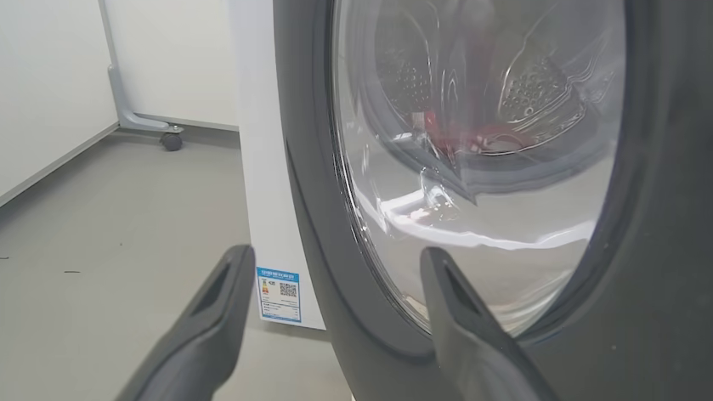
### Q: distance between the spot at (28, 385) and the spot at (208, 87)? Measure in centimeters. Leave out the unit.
80.6

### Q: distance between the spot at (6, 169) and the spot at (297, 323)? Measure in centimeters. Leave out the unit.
70.7

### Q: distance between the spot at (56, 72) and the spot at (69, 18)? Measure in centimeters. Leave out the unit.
13.4

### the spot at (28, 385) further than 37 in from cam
No.

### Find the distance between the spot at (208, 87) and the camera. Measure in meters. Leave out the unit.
1.112

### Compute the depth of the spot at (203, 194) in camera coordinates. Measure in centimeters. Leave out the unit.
101.3

